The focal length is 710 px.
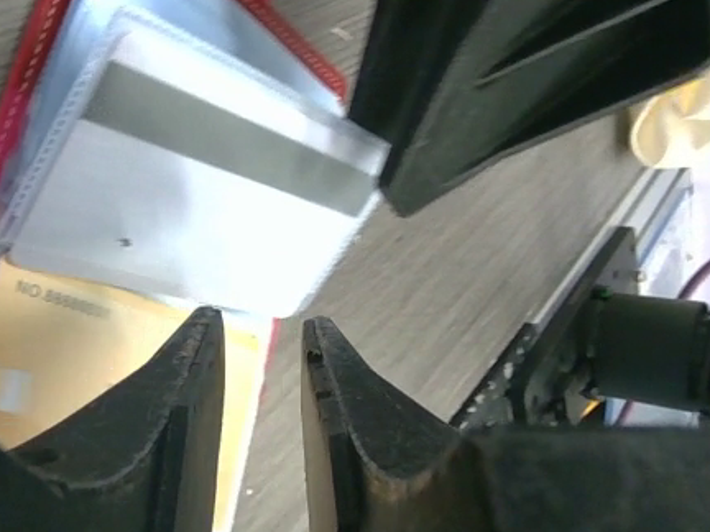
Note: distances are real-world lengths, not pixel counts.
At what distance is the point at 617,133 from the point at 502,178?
0.606ft

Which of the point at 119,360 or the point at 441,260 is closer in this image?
the point at 119,360

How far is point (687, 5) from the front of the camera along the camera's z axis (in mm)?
159

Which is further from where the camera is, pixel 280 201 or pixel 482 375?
pixel 482 375

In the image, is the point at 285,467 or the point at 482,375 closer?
the point at 285,467

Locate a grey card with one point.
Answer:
(216, 197)

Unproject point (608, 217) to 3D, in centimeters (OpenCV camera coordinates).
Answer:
(16.8, -3.3, 49.7)

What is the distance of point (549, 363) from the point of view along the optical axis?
39.6 cm

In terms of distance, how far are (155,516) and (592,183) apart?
0.437 meters

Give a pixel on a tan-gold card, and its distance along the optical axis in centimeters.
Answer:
(68,362), 15.3 centimeters

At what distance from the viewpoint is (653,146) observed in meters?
0.488

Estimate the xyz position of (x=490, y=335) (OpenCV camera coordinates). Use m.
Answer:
(0.064, 0.034, 0.355)

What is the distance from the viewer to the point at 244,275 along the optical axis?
0.591ft

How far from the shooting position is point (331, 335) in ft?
0.412

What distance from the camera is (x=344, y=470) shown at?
7.1 centimetres

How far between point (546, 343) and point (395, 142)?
0.861ft

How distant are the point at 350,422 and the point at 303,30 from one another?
0.162 m

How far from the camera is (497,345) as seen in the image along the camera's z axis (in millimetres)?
363

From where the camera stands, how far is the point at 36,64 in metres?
0.142
